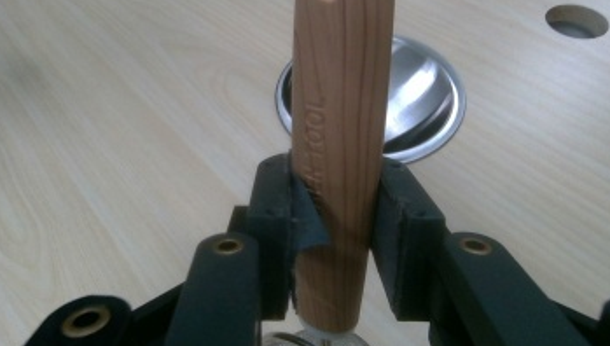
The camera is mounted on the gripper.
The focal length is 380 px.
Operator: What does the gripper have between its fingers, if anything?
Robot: It is holding a brown wooden handle with lettering pressed into it.
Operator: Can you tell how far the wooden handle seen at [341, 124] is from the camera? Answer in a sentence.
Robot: From the viewpoint of this photo, the wooden handle seen at [341, 124] is 8.1 centimetres away.
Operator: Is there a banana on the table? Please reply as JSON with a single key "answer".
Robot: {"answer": "no"}
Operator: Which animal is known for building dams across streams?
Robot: Beavers are known for building dams across streams.
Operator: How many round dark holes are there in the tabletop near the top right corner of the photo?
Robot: Just one
